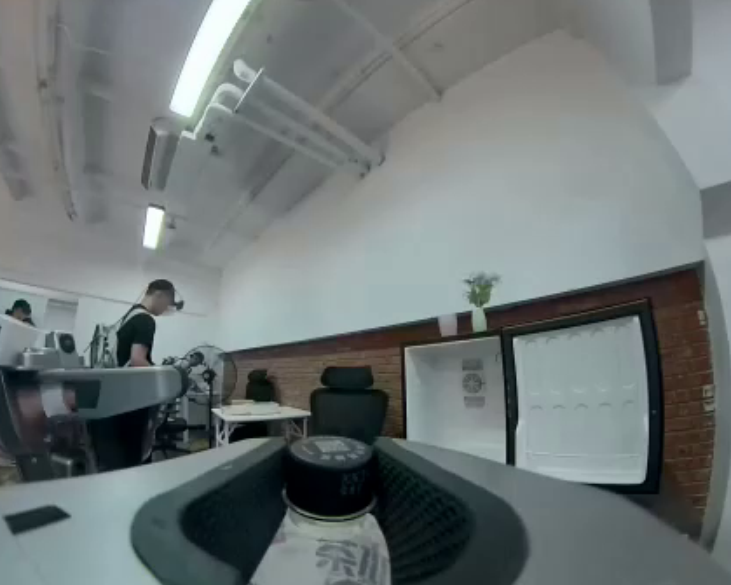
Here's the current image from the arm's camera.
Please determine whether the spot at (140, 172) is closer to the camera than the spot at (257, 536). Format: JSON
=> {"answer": false}
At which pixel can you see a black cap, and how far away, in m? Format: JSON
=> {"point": [332, 470], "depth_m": 0.07}
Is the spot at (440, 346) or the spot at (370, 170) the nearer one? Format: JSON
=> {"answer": "spot at (440, 346)"}
